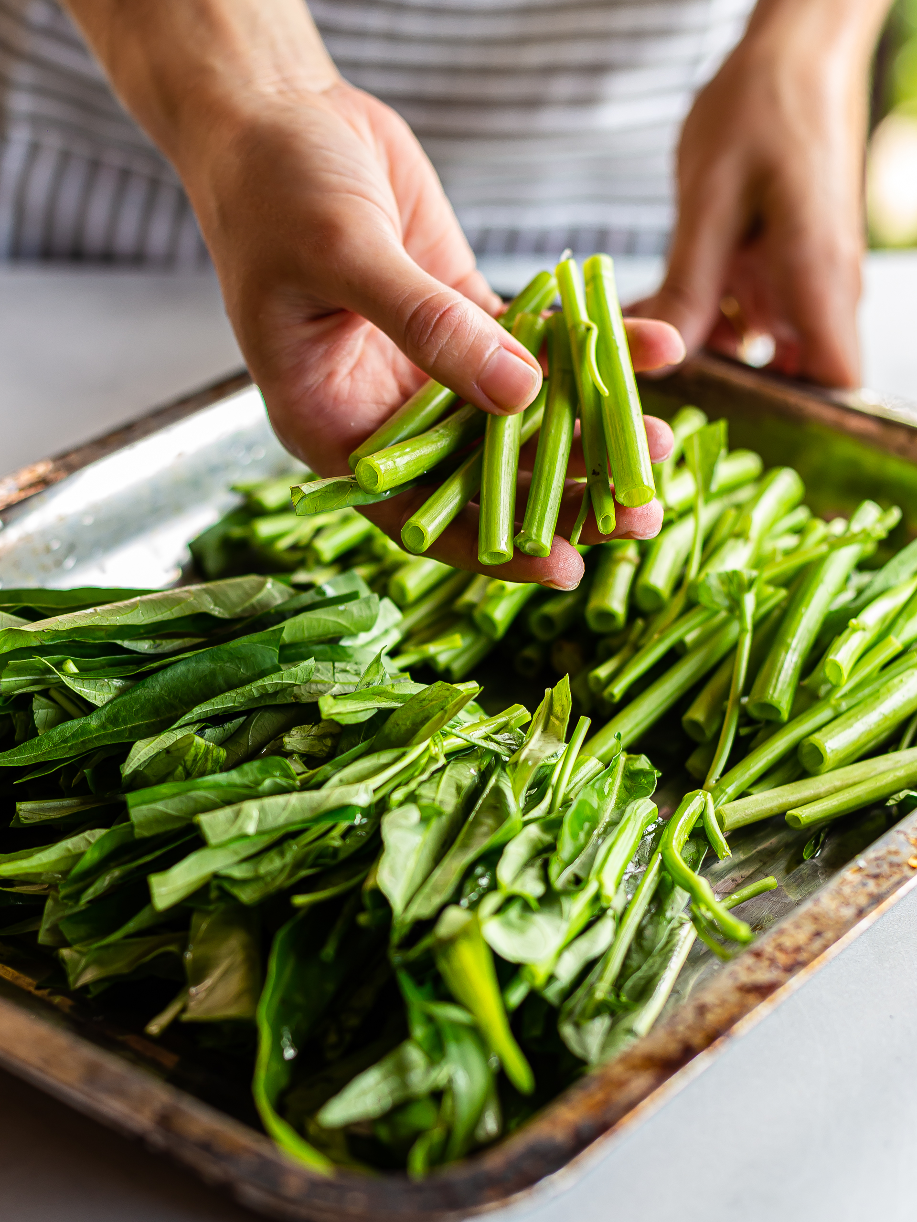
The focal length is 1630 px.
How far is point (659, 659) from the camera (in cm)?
52.5
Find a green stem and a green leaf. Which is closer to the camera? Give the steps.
Green stem: pixel (587, 391), depth ≈ 48.8 cm
Green leaf: pixel (298, 1016), depth ≈ 38.4 cm
Compare the depths: 38.4 < 48.8
Answer: green leaf
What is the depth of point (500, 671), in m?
0.559
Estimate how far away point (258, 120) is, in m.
0.533
